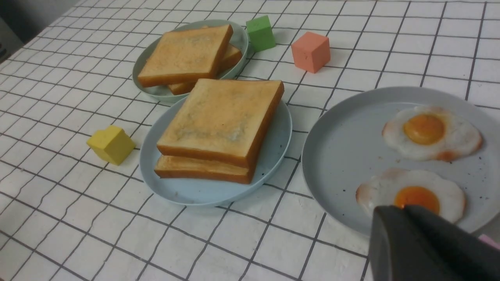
Q1. If a spotlight crossed the photo starting at the left edge, would it light the yellow block at 110,143 after or before lighting the centre?
A1. before

Q2. Is the horizontal gap from the grey plate at 348,155 to the right edge bigger than half the image width?
A2. no

Q3. With y growing downward, would a filter keeping objects whose y is smaller than the y of the yellow block at 110,143 keep the pink block at 311,46?
A3. yes

Q4. From the viewpoint of someone looking back toward the camera, is the yellow block at 110,143 right of the pink block at 311,46?
A4. yes

Q5. Which direction of camera yaw, left or right, would take the grey plate at 348,155 farther from the middle of the image?
A5. left

